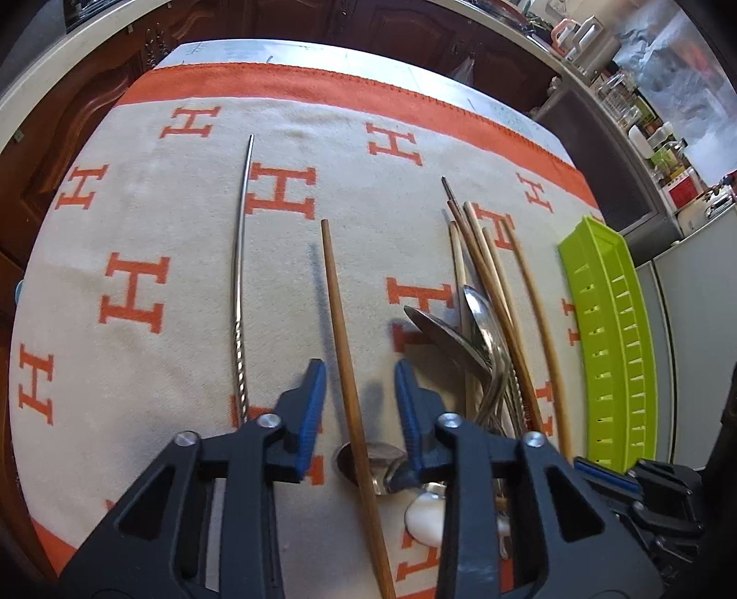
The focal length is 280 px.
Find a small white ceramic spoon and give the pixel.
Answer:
(426, 516)

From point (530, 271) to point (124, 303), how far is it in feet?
0.97

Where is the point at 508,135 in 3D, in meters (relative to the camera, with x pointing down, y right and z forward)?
(-0.202, 0.195, 0.297)

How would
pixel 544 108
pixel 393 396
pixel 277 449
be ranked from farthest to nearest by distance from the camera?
pixel 544 108
pixel 393 396
pixel 277 449

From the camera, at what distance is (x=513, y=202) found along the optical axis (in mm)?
239

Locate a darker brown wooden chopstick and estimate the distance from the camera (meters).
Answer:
[343, 350], 0.144 meters

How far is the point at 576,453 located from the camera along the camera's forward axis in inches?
6.41

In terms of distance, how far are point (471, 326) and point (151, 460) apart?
19.1 cm

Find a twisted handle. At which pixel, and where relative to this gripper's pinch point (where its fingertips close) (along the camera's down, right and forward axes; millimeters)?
[238, 285], offset (-36, -66, 12)

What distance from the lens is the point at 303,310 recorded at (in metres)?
0.15

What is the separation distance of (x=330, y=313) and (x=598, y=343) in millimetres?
233

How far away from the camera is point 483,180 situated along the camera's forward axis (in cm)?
23.5

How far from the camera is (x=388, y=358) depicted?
0.15 metres

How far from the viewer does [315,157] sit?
0.19m

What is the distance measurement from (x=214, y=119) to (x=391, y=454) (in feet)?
0.88

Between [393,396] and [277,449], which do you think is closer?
[277,449]

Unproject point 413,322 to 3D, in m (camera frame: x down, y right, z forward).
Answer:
(0.019, 0.029, 0.156)

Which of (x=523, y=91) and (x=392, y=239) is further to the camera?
(x=523, y=91)

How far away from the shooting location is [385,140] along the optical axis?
21.6cm

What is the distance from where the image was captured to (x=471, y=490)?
0.05m
